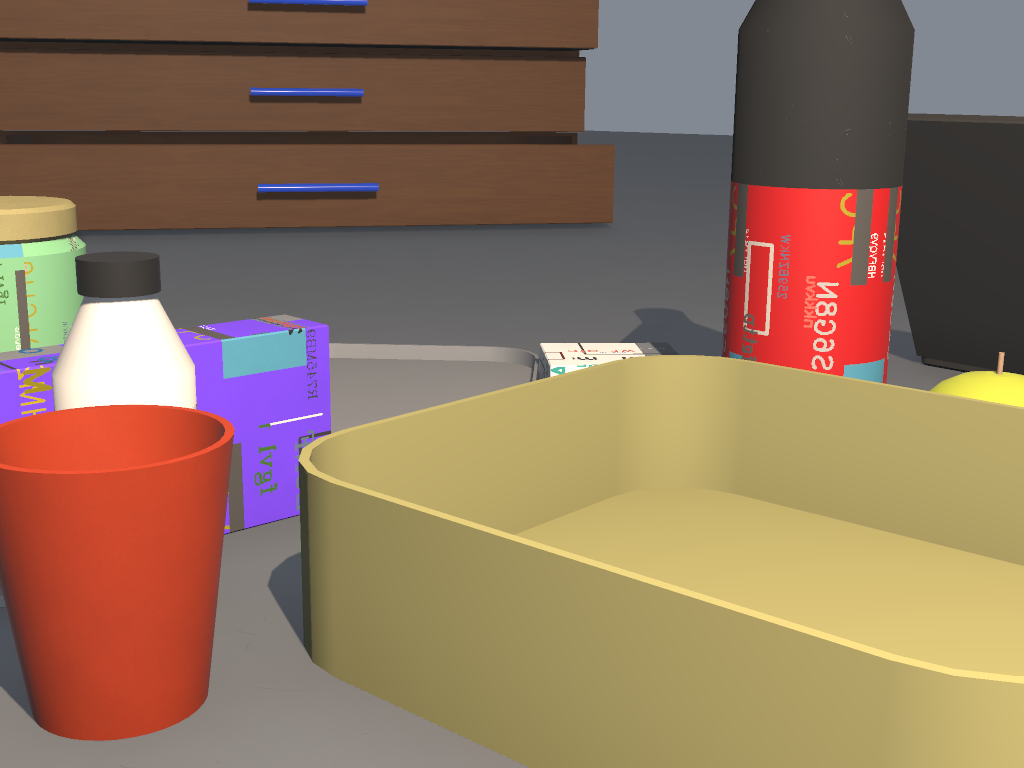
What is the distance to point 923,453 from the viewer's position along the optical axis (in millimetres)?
575

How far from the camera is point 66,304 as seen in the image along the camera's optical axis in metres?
0.565

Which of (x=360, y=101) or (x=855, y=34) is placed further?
(x=360, y=101)

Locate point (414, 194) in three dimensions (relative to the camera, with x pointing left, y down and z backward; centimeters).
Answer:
(13.4, -26.0, -175.2)

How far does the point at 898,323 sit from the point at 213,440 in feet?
2.724

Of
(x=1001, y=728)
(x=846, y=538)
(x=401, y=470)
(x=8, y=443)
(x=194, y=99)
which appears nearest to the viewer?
(x=1001, y=728)

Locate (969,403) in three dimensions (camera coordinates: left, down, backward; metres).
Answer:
(-0.200, 0.009, -0.557)

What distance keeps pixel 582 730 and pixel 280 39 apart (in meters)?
1.537

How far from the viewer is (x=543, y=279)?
1360 millimetres

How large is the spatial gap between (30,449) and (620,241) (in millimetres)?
1315

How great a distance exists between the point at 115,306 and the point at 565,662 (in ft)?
0.701

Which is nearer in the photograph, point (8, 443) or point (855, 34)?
point (8, 443)

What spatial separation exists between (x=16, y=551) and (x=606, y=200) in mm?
1492

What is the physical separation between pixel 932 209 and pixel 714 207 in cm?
132.1

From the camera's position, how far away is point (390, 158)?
1733 mm

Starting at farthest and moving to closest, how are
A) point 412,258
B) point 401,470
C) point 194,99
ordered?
point 194,99
point 412,258
point 401,470

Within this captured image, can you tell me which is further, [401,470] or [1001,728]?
[401,470]

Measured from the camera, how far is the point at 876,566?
0.551 metres

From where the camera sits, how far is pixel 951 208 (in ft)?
2.806

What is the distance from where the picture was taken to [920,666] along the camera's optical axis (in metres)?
0.301

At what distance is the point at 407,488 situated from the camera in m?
0.526

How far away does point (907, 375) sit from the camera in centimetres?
92.9

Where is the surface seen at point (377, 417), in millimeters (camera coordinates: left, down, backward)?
(83, 21, -784)
